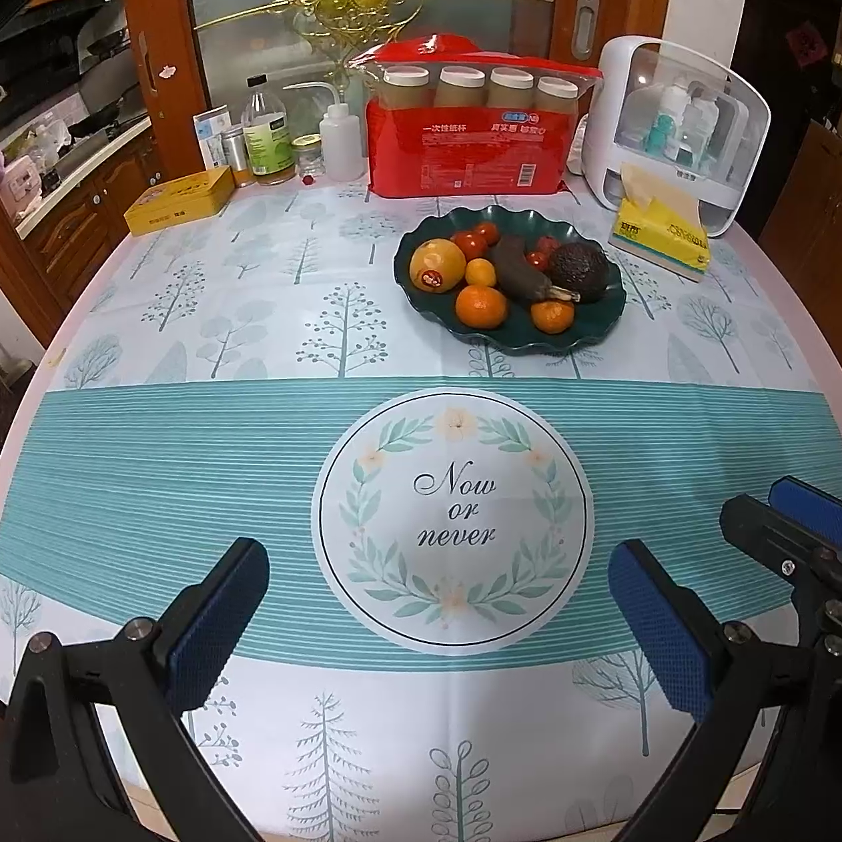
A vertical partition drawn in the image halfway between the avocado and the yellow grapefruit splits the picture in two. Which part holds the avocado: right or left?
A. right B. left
A.
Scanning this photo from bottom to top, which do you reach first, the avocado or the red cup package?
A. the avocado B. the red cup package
A.
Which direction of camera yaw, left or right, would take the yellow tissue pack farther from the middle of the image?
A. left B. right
A.
